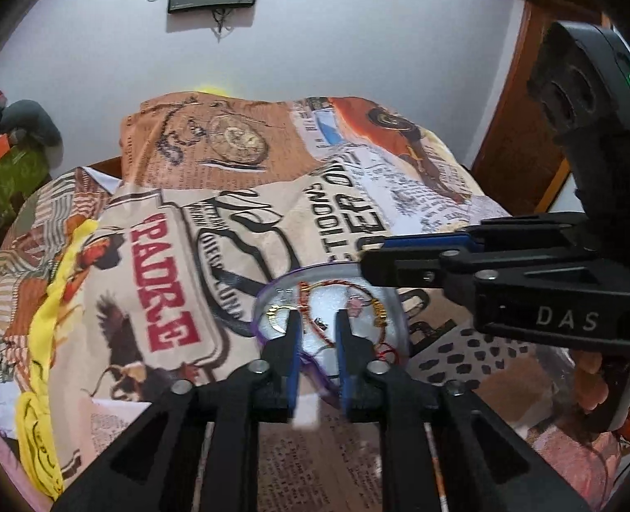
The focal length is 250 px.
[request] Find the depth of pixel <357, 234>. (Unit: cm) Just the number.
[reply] 24.2
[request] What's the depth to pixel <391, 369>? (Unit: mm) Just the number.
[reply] 76
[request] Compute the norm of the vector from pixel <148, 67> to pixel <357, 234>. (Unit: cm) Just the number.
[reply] 130.2
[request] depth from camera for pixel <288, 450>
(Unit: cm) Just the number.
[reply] 11.5
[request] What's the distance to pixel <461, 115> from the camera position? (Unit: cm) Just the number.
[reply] 153.2
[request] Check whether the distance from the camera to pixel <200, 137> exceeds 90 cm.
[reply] nope
